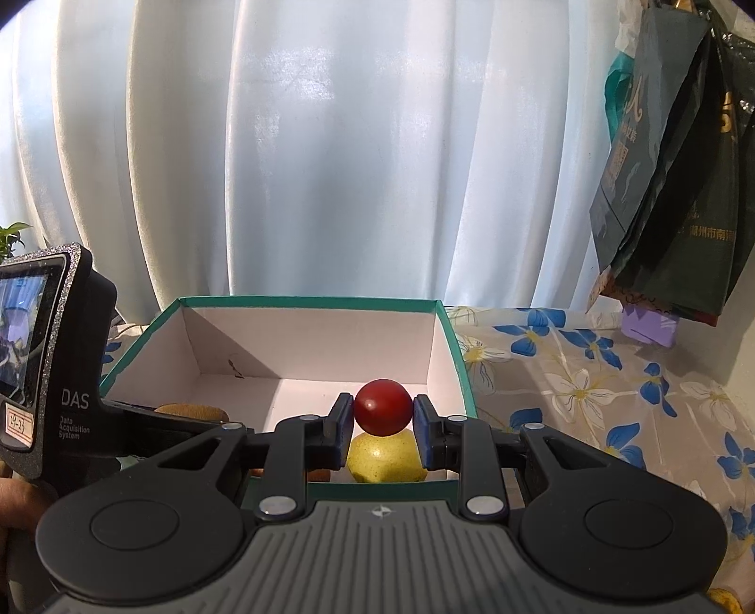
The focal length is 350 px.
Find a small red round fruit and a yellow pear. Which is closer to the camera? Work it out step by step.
Small red round fruit: at (383, 408), depth ≈ 13.2 cm
Yellow pear: at (376, 459), depth ≈ 24.9 cm
Comparison: 13.2 < 24.9
Closer to the camera: small red round fruit
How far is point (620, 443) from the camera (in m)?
0.297
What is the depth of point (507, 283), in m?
0.546
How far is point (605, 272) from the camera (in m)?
0.363
